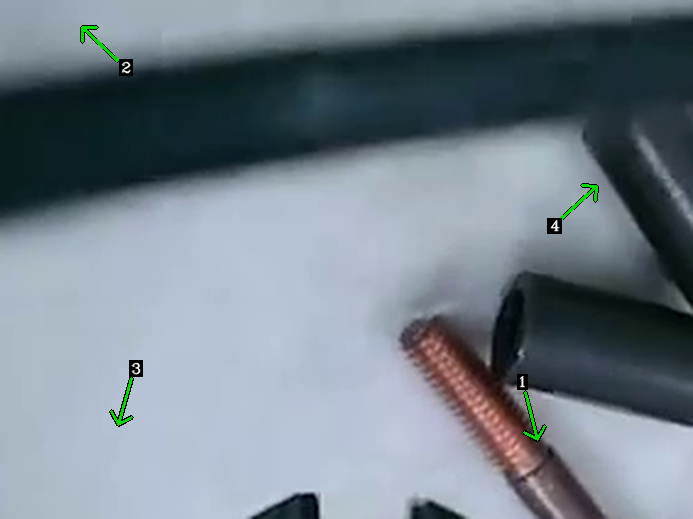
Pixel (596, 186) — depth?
approximately 176 millimeters

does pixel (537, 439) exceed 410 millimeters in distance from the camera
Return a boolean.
false

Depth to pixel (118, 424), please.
approximately 174 millimeters

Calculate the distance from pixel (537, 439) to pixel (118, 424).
approximately 67 millimeters

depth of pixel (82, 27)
approximately 164 millimeters

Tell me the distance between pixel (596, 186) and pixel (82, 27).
approximately 81 millimeters

